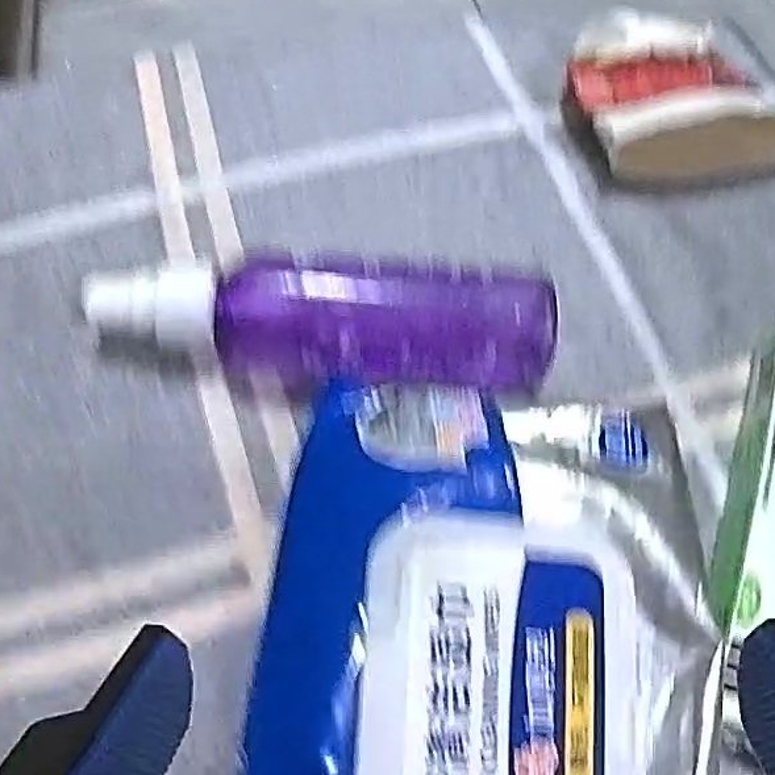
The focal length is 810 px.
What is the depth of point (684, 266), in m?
0.264
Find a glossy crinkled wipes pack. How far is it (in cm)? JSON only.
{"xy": [467, 724], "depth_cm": 15.7}
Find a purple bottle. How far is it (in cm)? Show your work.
Location: (374, 321)
Edges: (88, 325), (558, 325)
Span in pixels = 558 - 88 = 470 px
True span ~ 12.7 cm
Distance from the camera = focal length * true span / span in pixels = 810 * 12.7 / 470 = 21.9 cm
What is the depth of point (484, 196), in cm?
26.0
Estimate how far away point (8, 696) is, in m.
0.166
